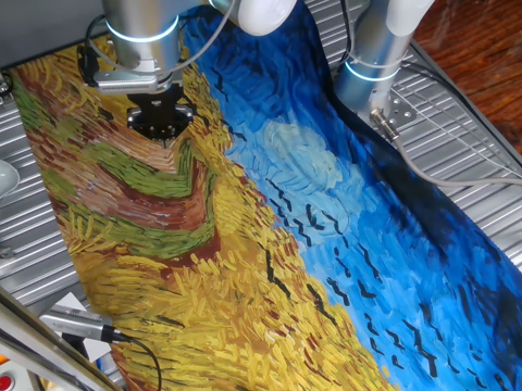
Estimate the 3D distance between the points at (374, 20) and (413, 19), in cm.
7.1
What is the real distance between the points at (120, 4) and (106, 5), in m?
0.030
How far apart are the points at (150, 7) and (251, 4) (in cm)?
13.0
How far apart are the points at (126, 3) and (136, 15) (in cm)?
2.1
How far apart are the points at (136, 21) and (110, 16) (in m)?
0.038
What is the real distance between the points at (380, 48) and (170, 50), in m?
0.479
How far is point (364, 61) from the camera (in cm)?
104.5
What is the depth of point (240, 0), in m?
0.620
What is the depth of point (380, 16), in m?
0.944
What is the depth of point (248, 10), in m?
0.621
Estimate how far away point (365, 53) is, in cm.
102.8
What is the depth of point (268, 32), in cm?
66.8
